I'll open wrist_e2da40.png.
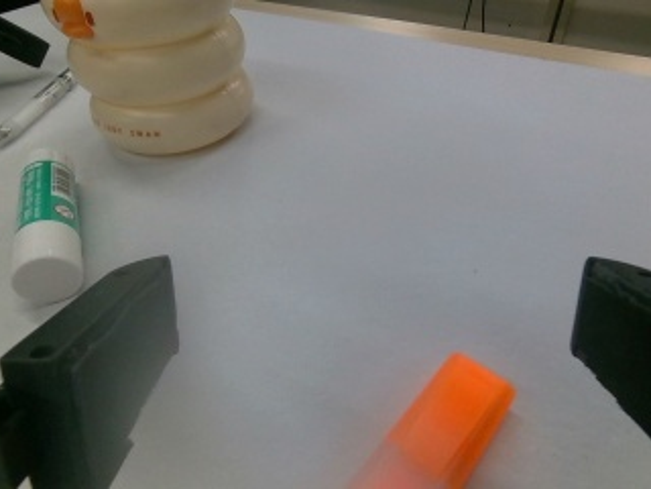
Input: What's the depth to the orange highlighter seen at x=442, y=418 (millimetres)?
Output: 132
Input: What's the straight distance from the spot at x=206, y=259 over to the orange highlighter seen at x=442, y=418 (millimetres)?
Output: 126
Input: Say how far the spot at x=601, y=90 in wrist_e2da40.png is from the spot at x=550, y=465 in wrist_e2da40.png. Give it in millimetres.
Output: 279
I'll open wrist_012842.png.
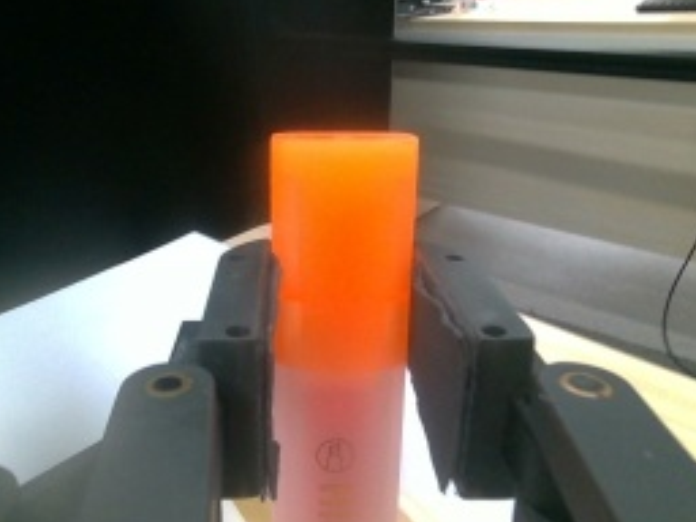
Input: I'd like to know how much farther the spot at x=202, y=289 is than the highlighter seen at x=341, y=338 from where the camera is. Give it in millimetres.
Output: 402
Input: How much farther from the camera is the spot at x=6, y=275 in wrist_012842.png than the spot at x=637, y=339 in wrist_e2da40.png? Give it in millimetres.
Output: 677
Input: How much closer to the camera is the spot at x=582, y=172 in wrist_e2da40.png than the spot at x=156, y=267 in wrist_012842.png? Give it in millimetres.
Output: 287
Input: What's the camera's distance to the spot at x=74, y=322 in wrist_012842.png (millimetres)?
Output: 453
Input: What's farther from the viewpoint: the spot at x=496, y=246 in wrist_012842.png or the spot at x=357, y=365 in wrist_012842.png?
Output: spot at x=496, y=246 in wrist_012842.png
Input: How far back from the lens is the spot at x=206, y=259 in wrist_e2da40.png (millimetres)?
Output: 206
